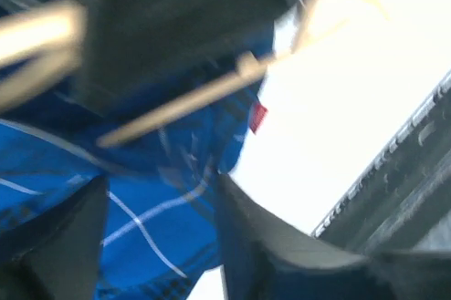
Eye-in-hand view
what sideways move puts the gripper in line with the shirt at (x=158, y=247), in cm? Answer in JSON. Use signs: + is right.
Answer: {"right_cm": -0.7}
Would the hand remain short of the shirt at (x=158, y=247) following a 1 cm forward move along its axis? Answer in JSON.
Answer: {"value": true}
